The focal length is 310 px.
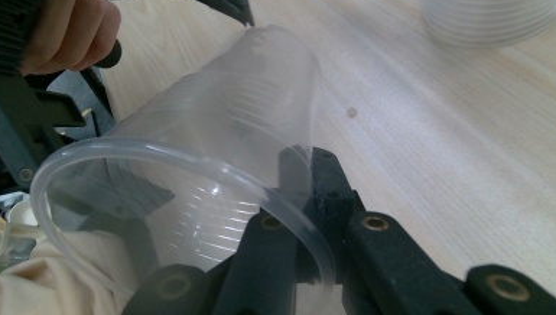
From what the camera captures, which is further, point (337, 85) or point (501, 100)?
point (337, 85)

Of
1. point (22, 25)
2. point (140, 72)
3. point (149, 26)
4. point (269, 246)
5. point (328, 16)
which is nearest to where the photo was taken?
point (269, 246)

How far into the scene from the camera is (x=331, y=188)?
0.083m

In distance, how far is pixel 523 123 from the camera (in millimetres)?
142

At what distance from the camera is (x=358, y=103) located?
18.0 centimetres

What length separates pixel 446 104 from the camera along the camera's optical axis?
0.159 metres

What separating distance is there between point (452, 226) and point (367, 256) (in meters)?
0.099

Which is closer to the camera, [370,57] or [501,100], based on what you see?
[501,100]

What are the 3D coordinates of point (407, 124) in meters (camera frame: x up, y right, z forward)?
(0.017, 0.068, 0.164)

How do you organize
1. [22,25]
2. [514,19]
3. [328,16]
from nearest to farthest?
[22,25] < [514,19] < [328,16]

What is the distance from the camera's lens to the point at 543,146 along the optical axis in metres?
0.136

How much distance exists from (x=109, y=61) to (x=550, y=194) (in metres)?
0.240

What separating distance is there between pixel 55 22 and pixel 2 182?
2.71 inches

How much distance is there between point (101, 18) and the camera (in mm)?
154

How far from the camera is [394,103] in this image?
6.72 inches

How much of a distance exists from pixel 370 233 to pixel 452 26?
0.140 metres

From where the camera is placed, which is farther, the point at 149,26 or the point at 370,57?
the point at 149,26

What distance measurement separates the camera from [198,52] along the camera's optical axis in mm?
253

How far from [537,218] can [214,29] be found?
0.241 m

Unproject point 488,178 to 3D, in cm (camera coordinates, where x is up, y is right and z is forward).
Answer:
(-0.9, 9.5, 14.1)

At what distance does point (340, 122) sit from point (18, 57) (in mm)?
149

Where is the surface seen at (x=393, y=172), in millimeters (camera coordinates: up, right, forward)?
(-8, 58, 159)

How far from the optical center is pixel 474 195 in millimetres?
141
